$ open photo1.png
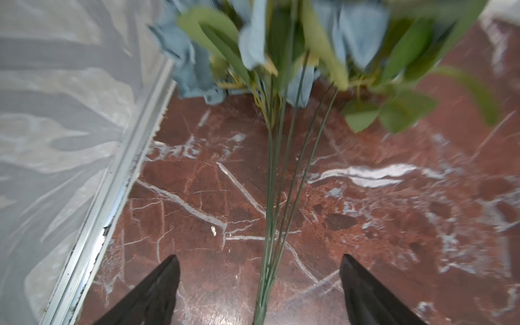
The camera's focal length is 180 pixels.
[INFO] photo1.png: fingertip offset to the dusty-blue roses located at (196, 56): left: 4.6 centimetres; up: 9.3 centimetres; forward: 9.9 centimetres
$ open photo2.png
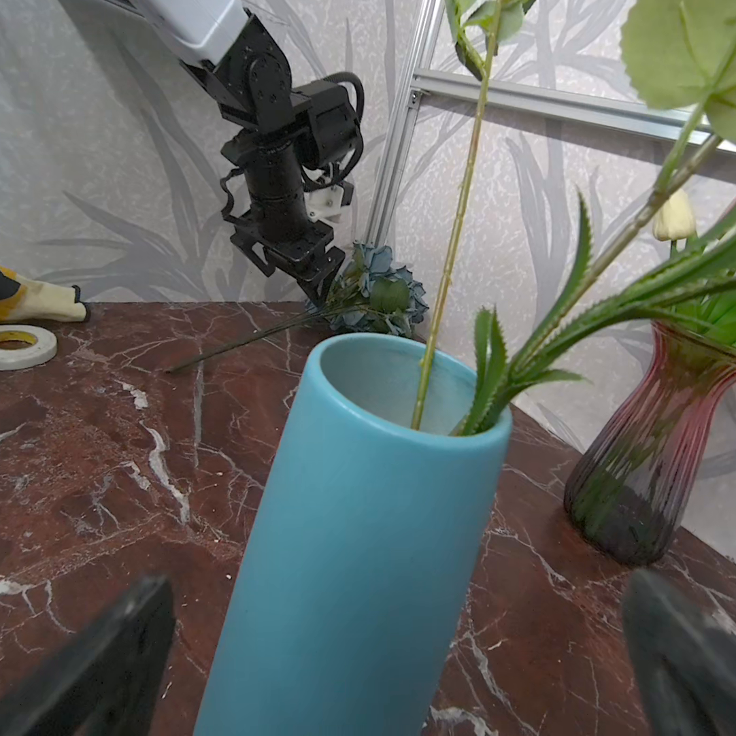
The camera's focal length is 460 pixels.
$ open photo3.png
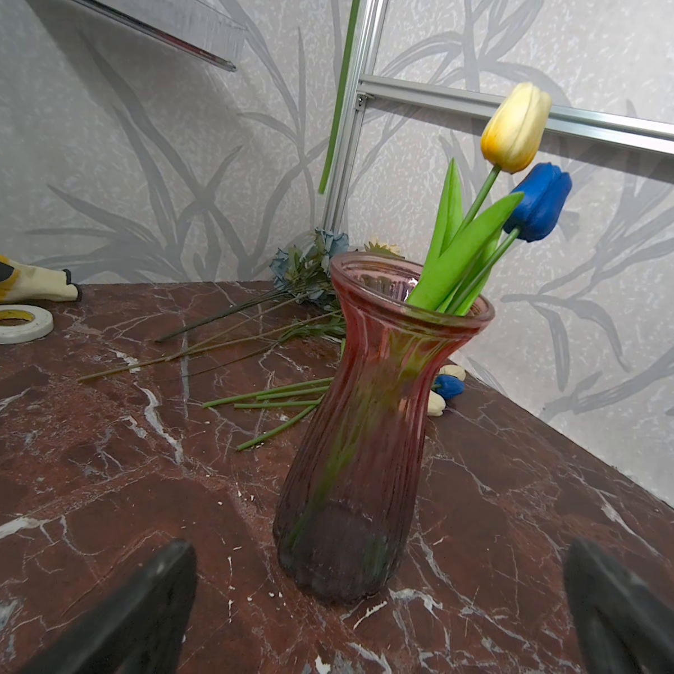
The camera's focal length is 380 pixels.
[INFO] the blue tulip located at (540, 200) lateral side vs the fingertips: right
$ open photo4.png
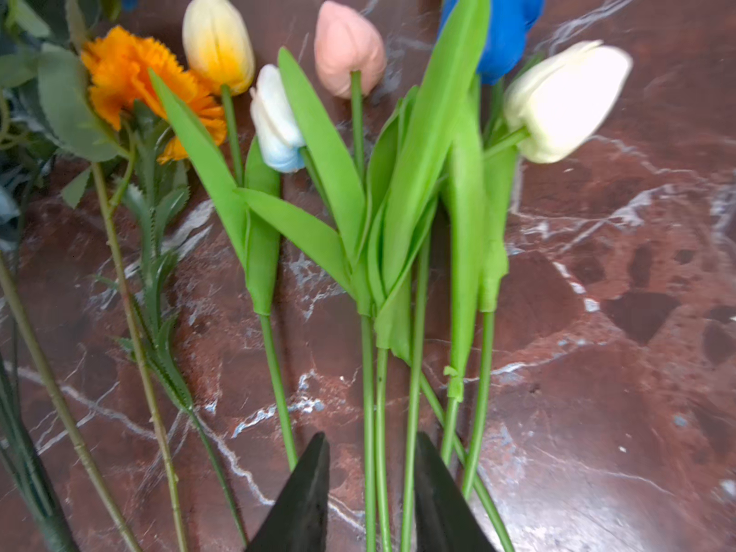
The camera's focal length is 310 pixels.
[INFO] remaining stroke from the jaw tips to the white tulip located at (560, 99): 7.6 centimetres
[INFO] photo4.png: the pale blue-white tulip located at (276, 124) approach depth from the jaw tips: 9.9 centimetres
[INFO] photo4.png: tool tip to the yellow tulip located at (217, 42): 19.1 centimetres
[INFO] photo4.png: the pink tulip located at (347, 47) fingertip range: 15.9 centimetres
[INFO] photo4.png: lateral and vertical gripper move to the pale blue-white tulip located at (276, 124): left: 4.2 centimetres; up: 8.1 centimetres
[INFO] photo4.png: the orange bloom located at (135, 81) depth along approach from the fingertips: 10.3 centimetres
